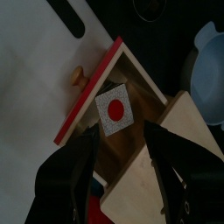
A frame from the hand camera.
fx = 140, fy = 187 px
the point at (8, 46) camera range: 21 cm.
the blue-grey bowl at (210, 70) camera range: 31 cm.
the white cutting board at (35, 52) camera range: 22 cm.
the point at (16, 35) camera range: 21 cm.
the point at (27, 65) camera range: 22 cm.
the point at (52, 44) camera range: 22 cm.
